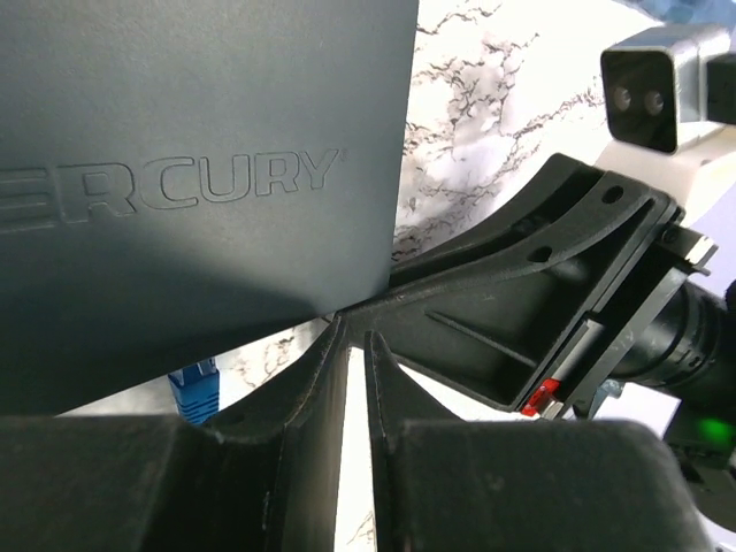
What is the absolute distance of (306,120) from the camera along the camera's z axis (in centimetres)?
11.9

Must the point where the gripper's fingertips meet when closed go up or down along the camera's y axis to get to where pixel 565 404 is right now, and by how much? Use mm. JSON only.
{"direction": "down", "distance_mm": 30}

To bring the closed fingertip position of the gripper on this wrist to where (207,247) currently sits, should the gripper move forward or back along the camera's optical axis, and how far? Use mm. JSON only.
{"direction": "back", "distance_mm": 38}

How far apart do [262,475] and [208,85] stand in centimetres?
8.3

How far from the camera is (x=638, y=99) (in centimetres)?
17.9

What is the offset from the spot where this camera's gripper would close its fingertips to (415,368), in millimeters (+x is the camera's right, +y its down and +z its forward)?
(24, 16, 30)

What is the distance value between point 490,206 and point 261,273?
17.0cm

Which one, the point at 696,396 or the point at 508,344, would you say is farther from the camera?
the point at 696,396

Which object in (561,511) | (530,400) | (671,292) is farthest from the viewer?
(530,400)

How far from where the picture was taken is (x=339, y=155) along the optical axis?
132 millimetres

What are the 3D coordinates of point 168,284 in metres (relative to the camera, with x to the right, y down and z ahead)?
(-0.049, 0.001, 0.108)

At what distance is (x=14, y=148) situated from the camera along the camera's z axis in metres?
0.078

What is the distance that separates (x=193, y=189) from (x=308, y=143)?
0.115 feet

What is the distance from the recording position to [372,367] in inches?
4.15

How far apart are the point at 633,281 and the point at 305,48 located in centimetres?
14.5

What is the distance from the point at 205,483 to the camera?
0.140 feet

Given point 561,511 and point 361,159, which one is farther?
point 361,159

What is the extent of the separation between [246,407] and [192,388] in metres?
0.062

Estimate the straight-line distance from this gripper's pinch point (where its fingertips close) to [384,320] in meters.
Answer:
0.025

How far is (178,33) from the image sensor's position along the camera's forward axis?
3.55 inches

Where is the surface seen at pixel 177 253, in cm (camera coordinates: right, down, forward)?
(-4.6, -0.7, 10.6)

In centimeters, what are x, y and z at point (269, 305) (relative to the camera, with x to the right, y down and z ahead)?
(-3.0, 0.7, 13.3)

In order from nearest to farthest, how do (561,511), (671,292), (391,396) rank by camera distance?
(561,511)
(391,396)
(671,292)

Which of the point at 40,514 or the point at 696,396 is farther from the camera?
the point at 696,396

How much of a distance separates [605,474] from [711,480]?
9.94 inches

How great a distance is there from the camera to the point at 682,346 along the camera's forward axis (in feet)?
0.633

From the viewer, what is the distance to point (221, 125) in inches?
4.06
